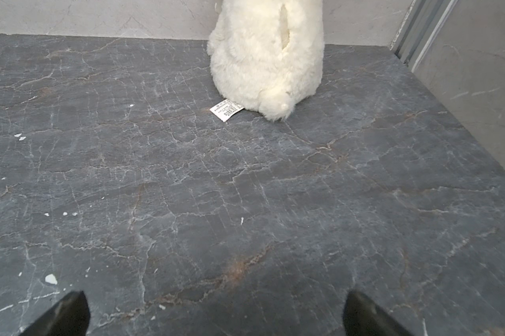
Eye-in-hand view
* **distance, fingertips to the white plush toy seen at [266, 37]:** 21 centimetres.
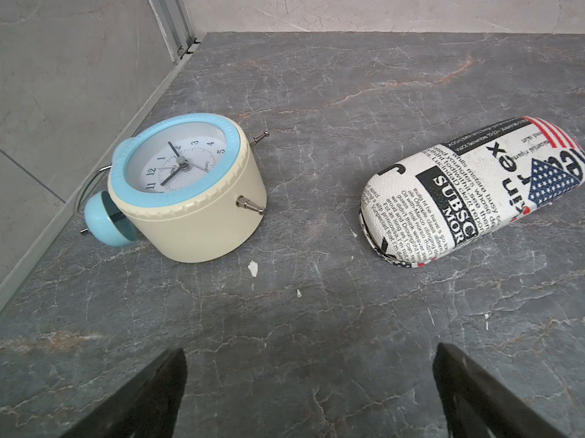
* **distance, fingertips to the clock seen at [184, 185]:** 11 centimetres.
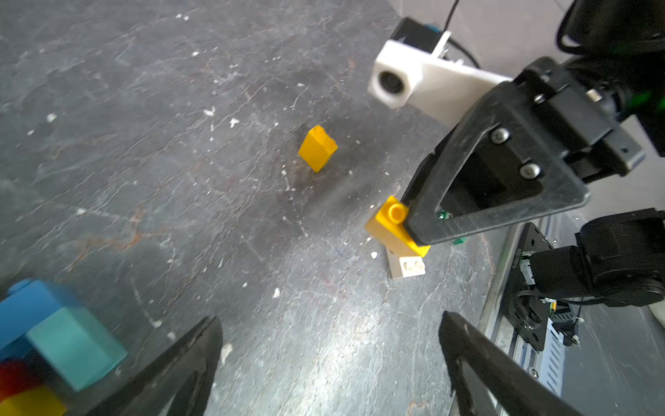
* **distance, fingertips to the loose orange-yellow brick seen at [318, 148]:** 18 centimetres.
